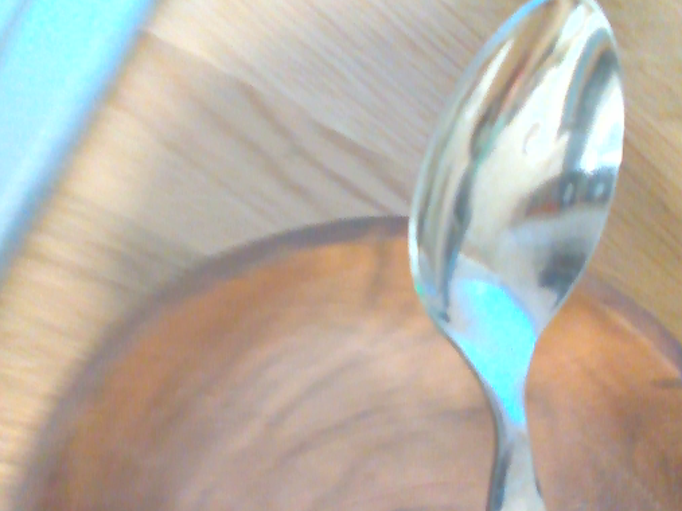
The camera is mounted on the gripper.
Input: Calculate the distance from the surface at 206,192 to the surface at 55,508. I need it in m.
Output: 0.093
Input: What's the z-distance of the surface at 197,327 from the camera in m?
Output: 0.182
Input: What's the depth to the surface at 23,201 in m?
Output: 0.215
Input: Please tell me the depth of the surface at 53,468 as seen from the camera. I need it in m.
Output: 0.163
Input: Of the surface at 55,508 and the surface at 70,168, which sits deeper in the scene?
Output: surface at 70,168
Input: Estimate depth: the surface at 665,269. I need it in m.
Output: 0.245
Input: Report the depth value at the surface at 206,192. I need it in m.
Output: 0.227
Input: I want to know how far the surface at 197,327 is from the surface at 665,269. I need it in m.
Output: 0.144
